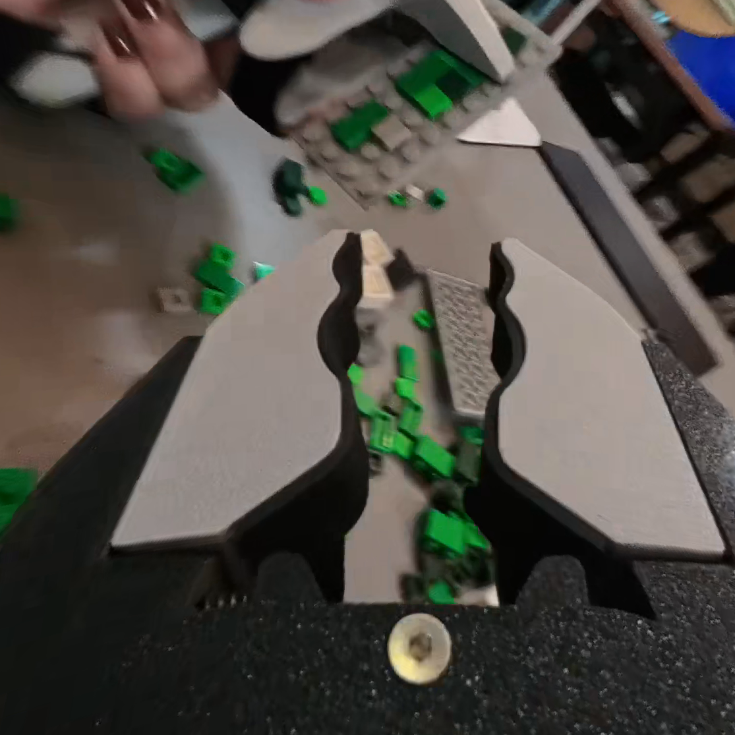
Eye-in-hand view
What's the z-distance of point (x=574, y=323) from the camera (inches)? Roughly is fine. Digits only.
4

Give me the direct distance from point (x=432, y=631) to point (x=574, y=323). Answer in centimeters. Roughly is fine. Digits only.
6

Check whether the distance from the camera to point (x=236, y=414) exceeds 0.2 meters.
no

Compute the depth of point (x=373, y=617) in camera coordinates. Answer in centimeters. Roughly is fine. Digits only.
6

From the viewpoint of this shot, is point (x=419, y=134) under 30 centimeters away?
yes

